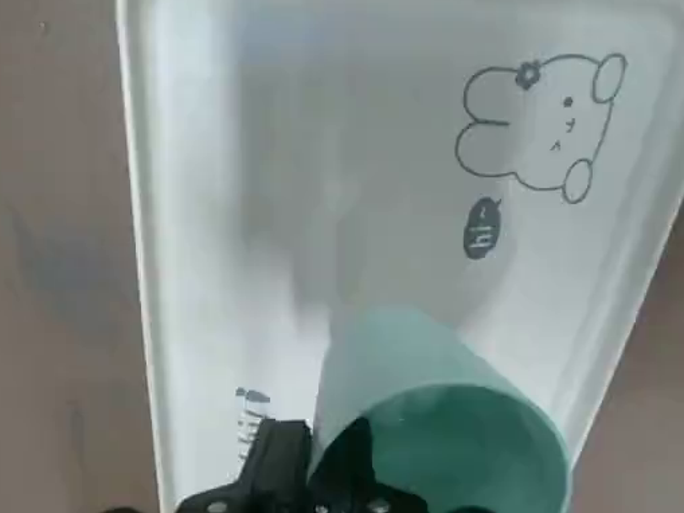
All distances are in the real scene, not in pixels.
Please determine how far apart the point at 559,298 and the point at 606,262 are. approx. 0.026 m
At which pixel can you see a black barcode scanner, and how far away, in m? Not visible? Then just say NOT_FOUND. NOT_FOUND
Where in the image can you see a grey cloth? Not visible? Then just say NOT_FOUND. NOT_FOUND
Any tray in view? yes
